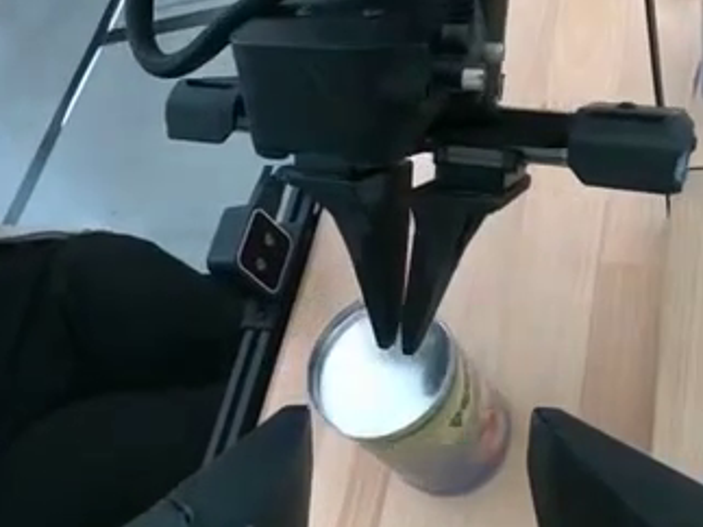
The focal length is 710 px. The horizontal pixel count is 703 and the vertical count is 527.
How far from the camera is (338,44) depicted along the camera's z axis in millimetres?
183

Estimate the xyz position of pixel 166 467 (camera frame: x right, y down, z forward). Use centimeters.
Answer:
(-16.5, 18.1, 62.3)

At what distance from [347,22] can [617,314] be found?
0.804ft

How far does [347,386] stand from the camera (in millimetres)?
296

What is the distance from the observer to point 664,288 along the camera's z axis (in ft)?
1.05

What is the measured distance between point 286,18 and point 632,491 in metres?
0.16

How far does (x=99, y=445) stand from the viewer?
63.5 cm

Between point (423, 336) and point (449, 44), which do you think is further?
point (423, 336)

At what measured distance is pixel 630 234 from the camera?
1.274 feet

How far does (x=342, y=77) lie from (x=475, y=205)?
7.0 centimetres

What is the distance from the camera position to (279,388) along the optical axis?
440 millimetres

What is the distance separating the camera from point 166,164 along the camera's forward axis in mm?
1740

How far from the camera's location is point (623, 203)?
1.312 feet

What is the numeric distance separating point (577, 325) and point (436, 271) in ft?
0.50

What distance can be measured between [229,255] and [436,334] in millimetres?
180

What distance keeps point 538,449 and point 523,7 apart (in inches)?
18.32

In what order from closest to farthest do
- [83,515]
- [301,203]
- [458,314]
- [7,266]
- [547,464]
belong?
1. [547,464]
2. [458,314]
3. [301,203]
4. [83,515]
5. [7,266]

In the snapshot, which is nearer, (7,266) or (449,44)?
(449,44)

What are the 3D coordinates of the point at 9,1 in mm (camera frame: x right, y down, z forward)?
(-1169, -894, 2491)

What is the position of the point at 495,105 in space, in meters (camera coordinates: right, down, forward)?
(0.047, -0.052, 0.237)

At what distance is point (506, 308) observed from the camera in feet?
1.31

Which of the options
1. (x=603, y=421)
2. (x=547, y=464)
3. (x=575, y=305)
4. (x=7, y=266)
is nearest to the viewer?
(x=547, y=464)

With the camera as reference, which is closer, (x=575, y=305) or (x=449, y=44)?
(x=449, y=44)
